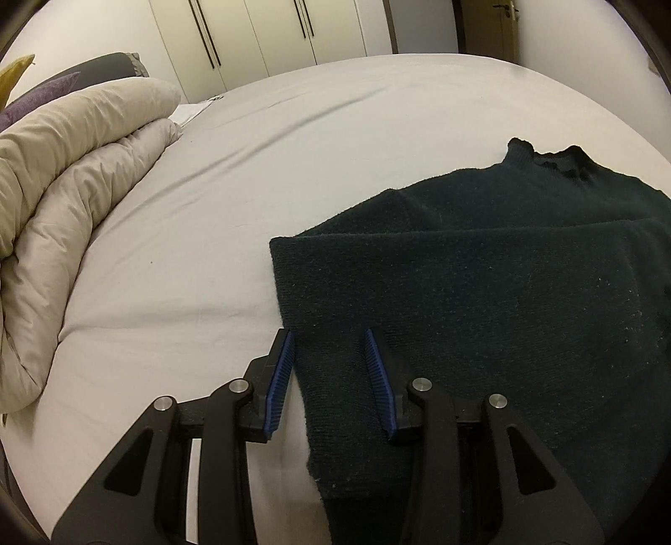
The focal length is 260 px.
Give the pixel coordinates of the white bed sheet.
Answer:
(209,188)

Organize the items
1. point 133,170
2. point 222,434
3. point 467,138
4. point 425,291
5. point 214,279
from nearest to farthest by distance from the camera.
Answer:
point 222,434
point 425,291
point 214,279
point 467,138
point 133,170

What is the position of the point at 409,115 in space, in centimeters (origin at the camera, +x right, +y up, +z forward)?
(9.9, 19.2, 27.0)

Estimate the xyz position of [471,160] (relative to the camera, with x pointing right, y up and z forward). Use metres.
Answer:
(0.120, 0.093, 0.182)

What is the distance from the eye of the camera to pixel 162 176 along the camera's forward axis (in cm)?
34.7

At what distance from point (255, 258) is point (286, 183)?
8.6cm

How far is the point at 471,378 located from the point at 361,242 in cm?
8.2

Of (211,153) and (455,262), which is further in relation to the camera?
(211,153)

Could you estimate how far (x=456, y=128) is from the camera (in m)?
0.227

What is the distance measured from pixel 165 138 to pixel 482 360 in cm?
74.8

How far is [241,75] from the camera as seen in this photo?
5.227ft

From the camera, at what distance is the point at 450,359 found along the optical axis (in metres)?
0.093

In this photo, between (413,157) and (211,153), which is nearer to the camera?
(413,157)

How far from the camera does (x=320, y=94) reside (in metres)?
0.435

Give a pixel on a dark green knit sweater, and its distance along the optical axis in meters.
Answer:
(482, 285), 0.106 meters

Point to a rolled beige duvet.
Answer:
[71,201]

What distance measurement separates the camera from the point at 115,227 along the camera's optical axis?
0.284 metres

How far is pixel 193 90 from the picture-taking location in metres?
1.606

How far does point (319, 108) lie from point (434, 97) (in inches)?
7.20

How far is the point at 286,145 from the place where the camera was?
0.903 ft
